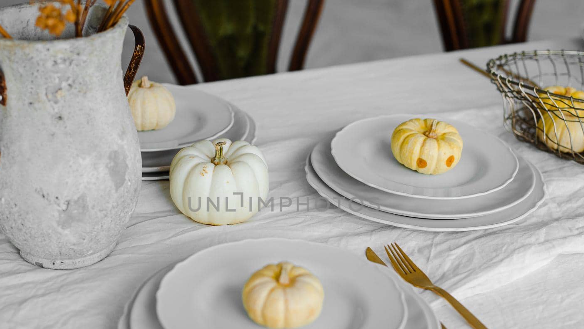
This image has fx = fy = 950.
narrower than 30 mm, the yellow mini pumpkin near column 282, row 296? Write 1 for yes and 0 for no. 0
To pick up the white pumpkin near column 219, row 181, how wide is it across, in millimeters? 102 mm
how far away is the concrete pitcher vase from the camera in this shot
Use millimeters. 829 mm
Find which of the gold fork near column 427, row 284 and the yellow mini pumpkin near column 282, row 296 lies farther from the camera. the gold fork
